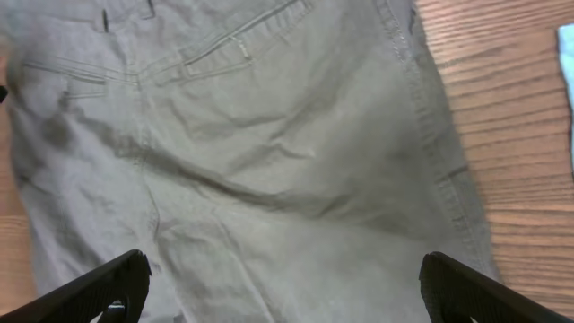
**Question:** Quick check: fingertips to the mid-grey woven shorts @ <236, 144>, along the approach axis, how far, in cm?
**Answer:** I'd say 20.1 cm.

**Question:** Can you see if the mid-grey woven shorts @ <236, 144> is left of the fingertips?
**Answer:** Yes.

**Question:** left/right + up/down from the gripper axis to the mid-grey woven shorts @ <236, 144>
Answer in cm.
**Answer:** Shift 5.0 cm left and 3.6 cm down.

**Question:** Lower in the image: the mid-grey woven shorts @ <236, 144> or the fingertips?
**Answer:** The fingertips are lower in the image.

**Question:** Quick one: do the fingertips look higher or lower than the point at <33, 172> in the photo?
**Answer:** The fingertips are lower in the photo.

